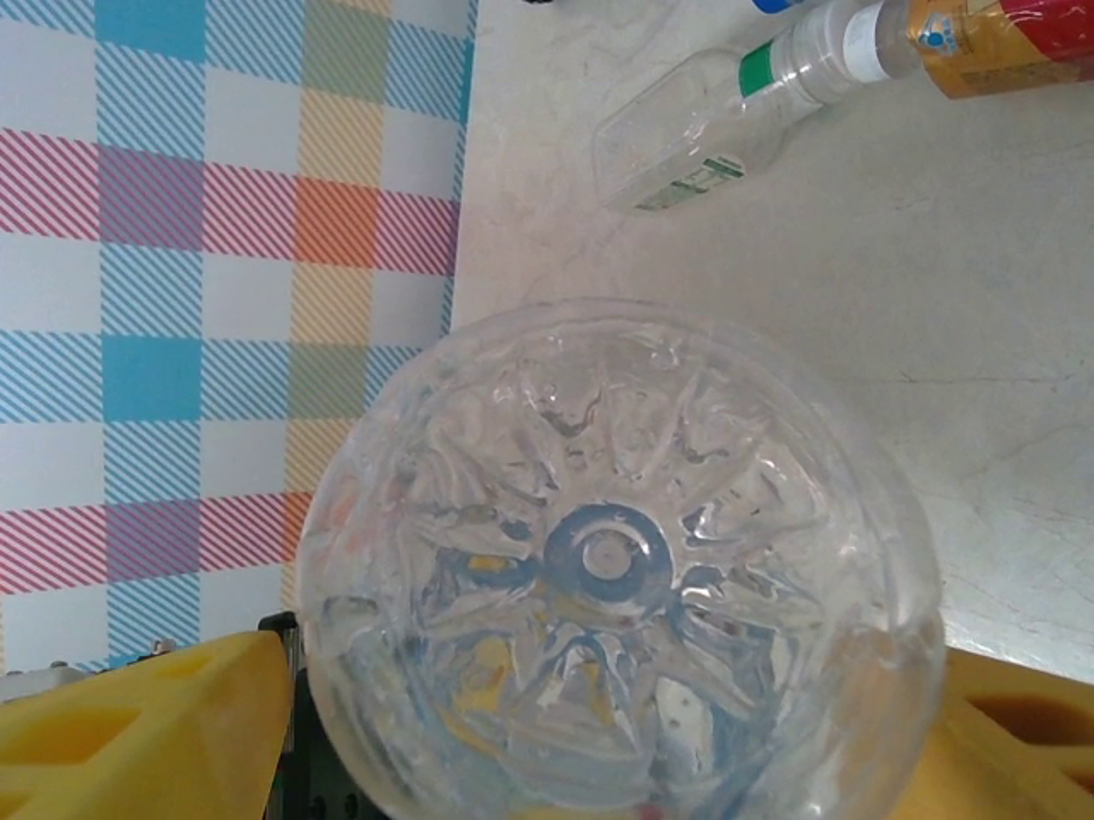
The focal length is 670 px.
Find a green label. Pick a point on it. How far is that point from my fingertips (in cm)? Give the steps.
Where the fingertips would meet: at (549, 665), depth ≈ 9.3 cm
Green label: at (720, 169), depth ≈ 36.5 cm
Ahead = object depth - fingertip depth = 36.5 - 9.3 = 27.2 cm
Right of the fingertips ≈ 9.8 cm
Down from the fingertips ≈ -16.8 cm
Straight-line distance = sqrt(ahead^2 + right^2 + down^2) = sqrt(27.2^2 + 9.8^2 + (-16.8)^2) = 33.4 cm
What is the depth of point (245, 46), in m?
0.64
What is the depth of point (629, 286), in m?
0.48
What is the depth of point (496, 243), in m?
0.66
